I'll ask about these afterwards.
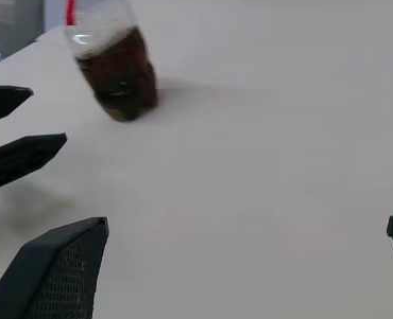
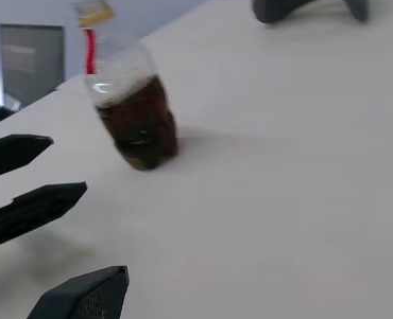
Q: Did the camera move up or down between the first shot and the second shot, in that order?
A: up
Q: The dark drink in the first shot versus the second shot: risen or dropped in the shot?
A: risen
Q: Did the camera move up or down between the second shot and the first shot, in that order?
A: down
